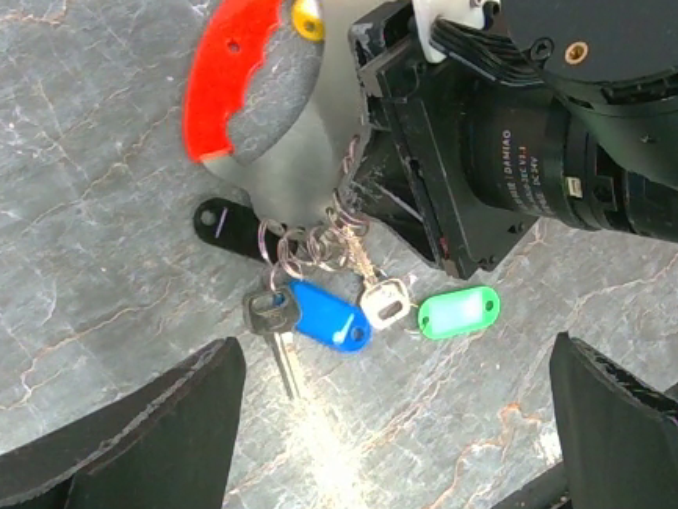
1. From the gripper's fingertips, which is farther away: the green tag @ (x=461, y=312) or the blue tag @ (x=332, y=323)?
green tag
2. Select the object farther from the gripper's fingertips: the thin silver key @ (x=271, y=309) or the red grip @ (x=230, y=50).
red grip
